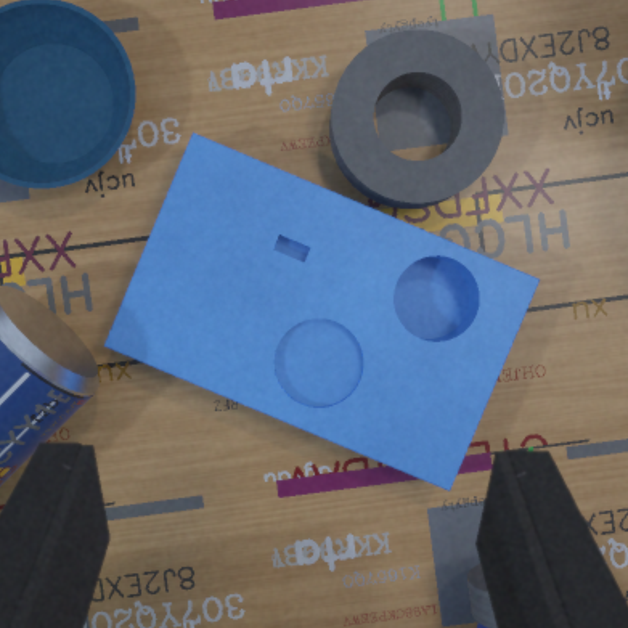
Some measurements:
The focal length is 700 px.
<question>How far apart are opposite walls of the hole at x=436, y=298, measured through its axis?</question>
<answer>1.2in.</answer>
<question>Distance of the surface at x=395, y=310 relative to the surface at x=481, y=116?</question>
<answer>3.0in.</answer>
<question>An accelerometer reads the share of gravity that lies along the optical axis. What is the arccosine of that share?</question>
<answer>2 deg.</answer>
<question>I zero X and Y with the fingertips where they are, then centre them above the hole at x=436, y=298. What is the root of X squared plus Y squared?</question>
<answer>2.3in.</answer>
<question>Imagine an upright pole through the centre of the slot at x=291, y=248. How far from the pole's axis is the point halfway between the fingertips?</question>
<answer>1.9in.</answer>
